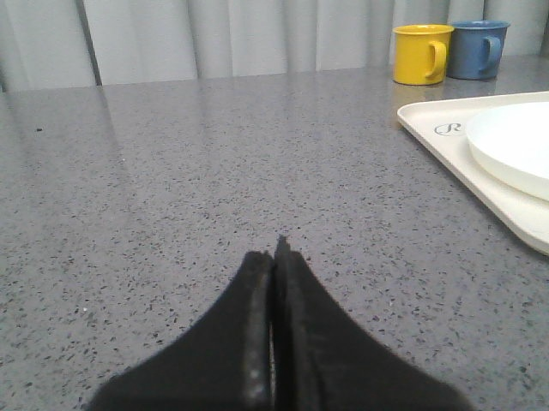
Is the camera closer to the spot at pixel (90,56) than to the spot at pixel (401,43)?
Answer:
No.
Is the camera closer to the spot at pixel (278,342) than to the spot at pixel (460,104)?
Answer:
Yes.
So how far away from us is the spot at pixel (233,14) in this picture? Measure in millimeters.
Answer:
Its depth is about 641 mm.
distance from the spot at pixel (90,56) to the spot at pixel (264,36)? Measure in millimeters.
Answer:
273 mm
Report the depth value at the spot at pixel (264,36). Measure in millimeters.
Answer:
Depth: 659 mm.
